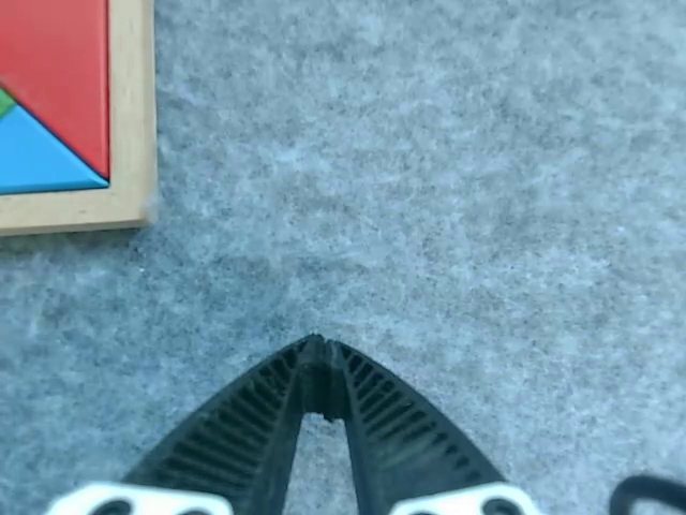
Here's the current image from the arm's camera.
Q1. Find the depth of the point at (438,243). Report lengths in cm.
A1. 13 cm

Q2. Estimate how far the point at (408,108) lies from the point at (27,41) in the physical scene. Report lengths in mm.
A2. 107 mm

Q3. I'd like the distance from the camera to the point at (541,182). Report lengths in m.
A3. 0.14 m

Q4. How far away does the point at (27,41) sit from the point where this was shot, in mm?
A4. 132 mm

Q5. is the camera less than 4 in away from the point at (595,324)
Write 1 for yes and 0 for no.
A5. 0

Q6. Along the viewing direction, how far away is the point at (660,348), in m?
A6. 0.13 m

